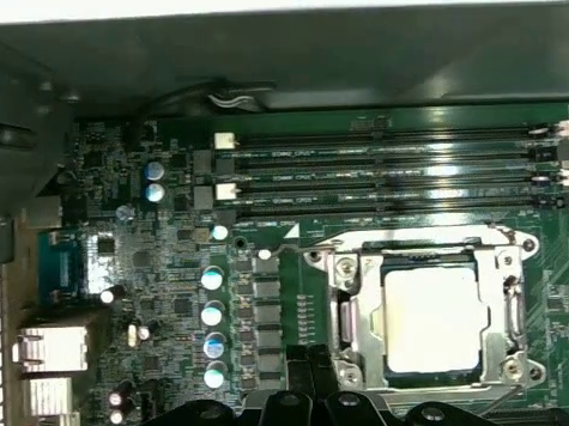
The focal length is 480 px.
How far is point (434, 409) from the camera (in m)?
0.106
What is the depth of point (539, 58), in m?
0.142
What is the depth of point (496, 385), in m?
0.203
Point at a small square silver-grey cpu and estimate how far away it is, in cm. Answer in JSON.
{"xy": [433, 315], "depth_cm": 19.9}
